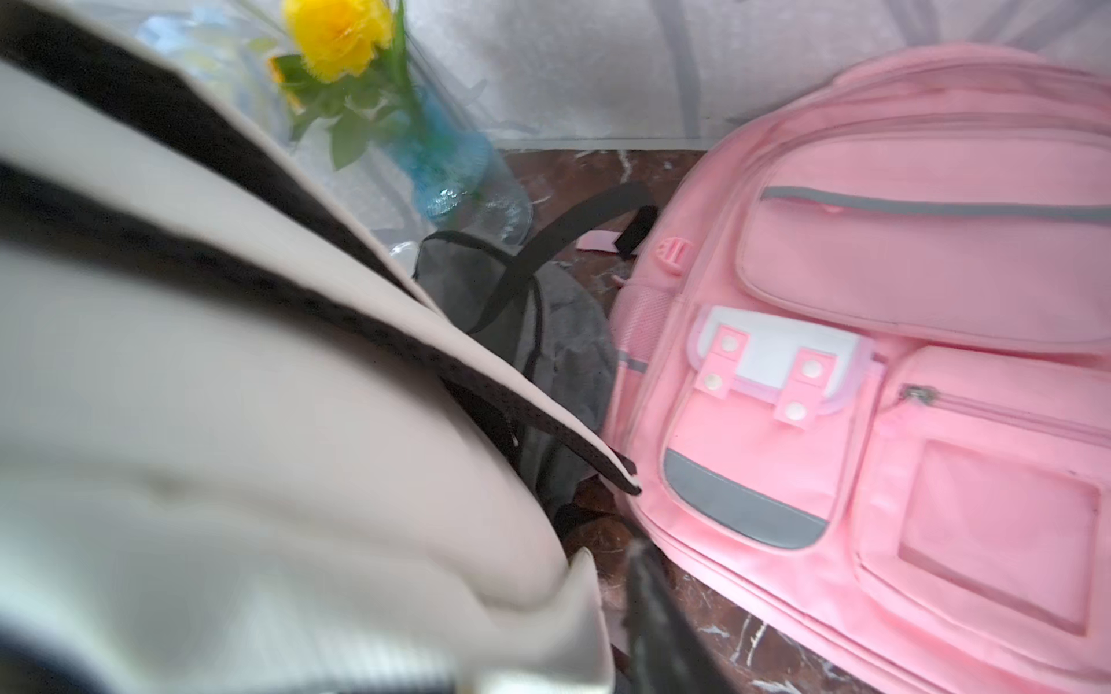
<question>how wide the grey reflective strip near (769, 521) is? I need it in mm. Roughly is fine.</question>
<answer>About 30 millimetres</answer>
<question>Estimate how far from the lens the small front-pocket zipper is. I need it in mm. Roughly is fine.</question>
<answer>About 250 millimetres</answer>
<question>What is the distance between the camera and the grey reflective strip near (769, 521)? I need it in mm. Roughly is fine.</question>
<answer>About 266 millimetres</answer>
